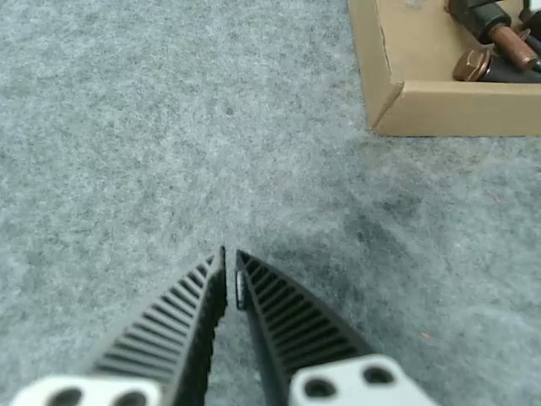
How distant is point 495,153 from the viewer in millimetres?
204

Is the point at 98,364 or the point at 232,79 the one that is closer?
the point at 98,364

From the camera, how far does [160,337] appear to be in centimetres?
8.8

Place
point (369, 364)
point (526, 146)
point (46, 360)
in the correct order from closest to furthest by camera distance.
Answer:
point (369, 364) → point (46, 360) → point (526, 146)

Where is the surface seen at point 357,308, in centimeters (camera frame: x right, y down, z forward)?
(3.9, 4.5, 16.8)

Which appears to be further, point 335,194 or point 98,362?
point 335,194

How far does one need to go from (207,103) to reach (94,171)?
66 mm

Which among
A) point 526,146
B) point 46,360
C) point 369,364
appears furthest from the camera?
point 526,146

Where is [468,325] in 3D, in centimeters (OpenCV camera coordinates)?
(8.7, 5.2, 16.8)

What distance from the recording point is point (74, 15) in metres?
0.218

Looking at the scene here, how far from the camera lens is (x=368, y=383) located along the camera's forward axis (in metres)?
0.075

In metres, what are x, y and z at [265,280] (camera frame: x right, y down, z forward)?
(-0.001, 0.022, 0.114)

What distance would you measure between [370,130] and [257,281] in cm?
12.1

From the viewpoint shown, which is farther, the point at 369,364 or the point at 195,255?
the point at 195,255

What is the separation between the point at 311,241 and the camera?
0.584 feet

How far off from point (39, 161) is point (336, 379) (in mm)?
173

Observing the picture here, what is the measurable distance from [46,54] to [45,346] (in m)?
0.152

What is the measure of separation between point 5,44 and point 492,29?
26.5 centimetres

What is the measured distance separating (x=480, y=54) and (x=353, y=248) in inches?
4.82

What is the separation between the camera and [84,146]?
187 millimetres

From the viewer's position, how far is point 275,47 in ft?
0.722

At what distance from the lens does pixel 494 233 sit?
0.609 ft

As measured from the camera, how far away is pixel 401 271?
176 millimetres
